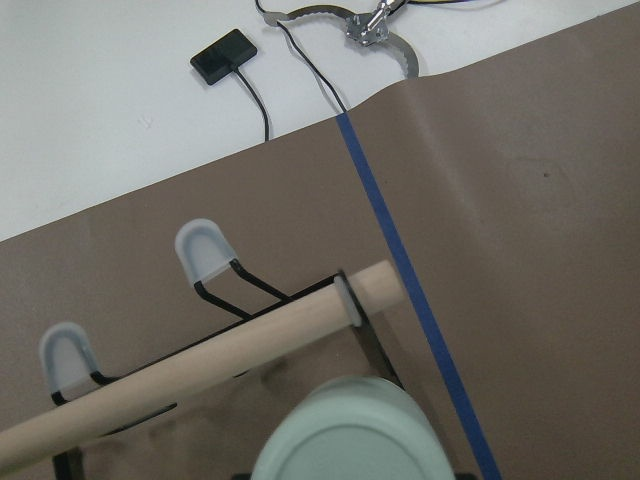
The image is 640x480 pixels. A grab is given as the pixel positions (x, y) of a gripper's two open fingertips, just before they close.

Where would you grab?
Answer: [[187, 297], [274, 253]]

